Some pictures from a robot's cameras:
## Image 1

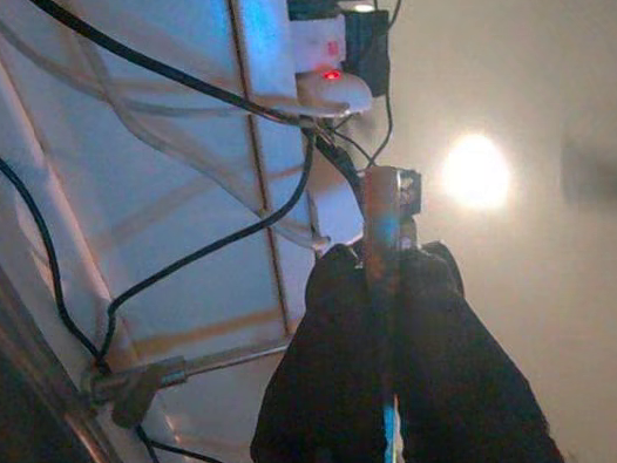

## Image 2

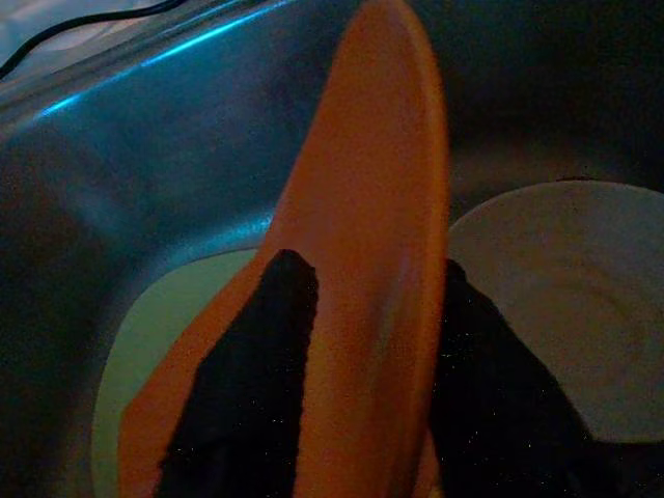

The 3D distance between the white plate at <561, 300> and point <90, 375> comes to 31.4 centimetres.
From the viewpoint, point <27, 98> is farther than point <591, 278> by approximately 4.9 centimetres.
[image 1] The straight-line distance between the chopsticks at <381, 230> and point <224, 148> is 32.3 centimetres.
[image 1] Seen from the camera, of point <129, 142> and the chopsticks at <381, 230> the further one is point <129, 142>.
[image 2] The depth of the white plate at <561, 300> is 22.8 centimetres.
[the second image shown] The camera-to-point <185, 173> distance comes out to 30.2 centimetres.
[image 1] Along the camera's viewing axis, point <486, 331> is 7.1 centimetres out.
